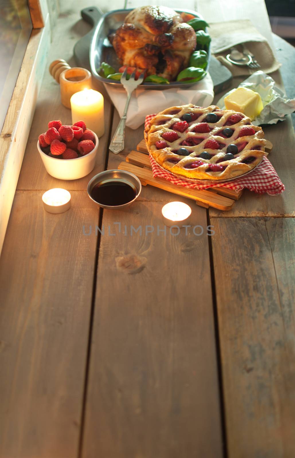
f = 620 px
From the viewpoint of this photo, the wooden slat trivet near [148, 178] is 95.1 centimetres away.
The distance separating the red checkered cloth near [249, 182] and the wooden slat trivet near [148, 178] is roughly 15.3 centimetres.
In camera coordinates, the white cloth napkin has a depth of 106.2 centimetres.
The red checkered cloth near [249, 182] appears at a camera distance of 92.5 centimetres.
For point [115, 297] versus the silver fork near [122, 124], closer to the camera is point [115, 297].
